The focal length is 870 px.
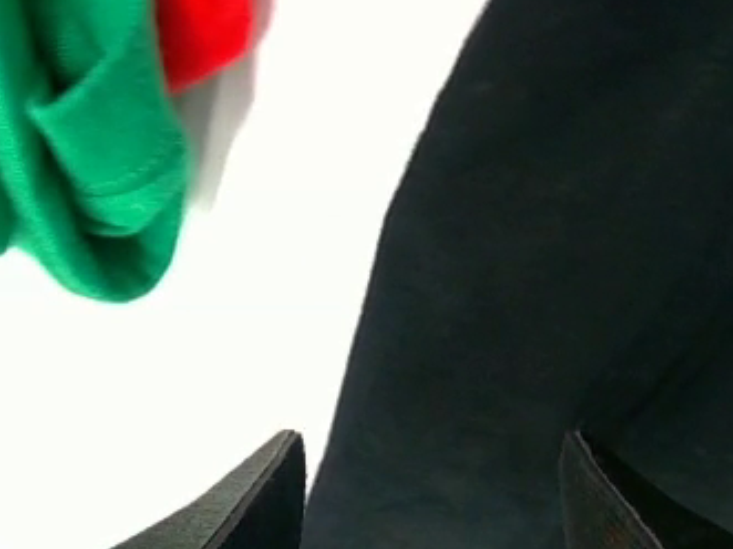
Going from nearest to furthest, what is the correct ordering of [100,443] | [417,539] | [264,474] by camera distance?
[264,474], [417,539], [100,443]

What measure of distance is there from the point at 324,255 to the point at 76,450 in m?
0.103

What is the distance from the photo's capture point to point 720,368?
0.137m

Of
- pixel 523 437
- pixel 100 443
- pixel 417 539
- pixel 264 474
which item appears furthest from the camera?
pixel 100 443

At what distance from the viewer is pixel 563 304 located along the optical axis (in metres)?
0.146

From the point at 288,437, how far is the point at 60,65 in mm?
69

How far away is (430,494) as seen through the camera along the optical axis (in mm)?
176

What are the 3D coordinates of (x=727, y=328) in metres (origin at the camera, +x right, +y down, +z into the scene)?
(0.058, 0.009, 0.134)

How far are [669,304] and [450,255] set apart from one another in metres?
0.039

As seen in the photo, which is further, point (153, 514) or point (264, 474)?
point (153, 514)

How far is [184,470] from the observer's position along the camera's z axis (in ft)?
0.693

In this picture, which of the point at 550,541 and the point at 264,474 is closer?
the point at 264,474

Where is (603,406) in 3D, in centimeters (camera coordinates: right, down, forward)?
(4.2, 2.3, 15.0)

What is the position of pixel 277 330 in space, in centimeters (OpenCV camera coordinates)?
(-1.8, 1.2, 18.0)

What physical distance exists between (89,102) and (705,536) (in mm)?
103

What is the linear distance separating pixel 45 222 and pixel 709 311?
4.28 inches

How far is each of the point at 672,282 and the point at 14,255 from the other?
15.1 centimetres

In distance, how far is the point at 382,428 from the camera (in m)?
0.175

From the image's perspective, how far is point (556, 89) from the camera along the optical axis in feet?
0.437

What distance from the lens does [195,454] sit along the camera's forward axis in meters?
0.207

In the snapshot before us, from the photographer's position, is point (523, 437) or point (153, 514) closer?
point (523, 437)

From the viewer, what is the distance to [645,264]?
136 millimetres

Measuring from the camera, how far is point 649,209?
0.133 meters
